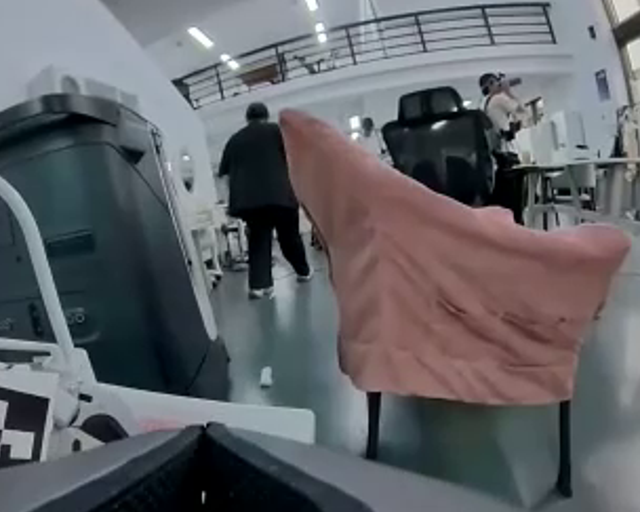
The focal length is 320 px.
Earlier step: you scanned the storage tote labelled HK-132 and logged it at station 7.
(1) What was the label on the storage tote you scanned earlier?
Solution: The storage tote was labelled HK-132.
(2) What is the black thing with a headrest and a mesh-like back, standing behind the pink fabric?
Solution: An office chair
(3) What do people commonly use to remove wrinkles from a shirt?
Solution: An iron
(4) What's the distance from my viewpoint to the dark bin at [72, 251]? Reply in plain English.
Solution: 0.52 m.
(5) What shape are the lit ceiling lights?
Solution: Long, thin strips
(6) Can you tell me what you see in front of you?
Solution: A large indoor workspace with a pink cloth-covered seat in front, a big dark container on the left, and people and desks in the background under a railed balcony.
